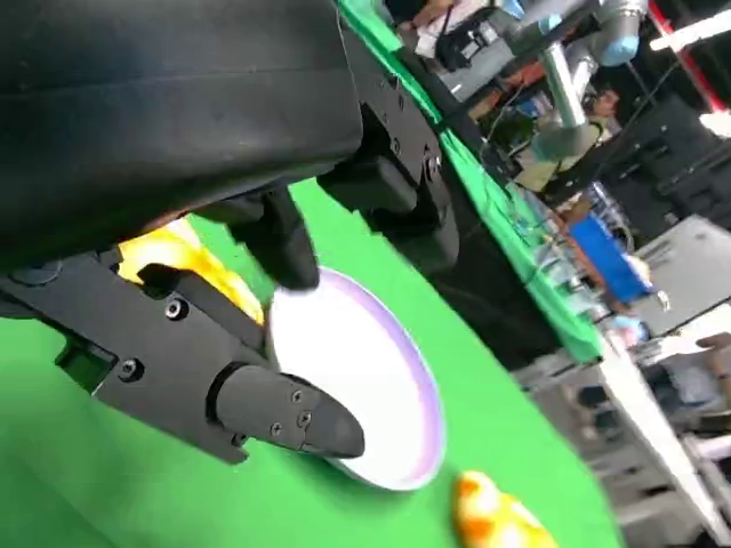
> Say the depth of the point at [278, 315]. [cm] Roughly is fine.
34 cm.
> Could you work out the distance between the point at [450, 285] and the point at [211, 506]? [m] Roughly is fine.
0.96 m.
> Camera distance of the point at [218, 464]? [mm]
245 mm.
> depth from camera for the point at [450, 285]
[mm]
1137 mm.
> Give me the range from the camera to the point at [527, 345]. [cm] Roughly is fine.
117 cm.
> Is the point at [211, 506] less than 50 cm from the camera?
Yes.
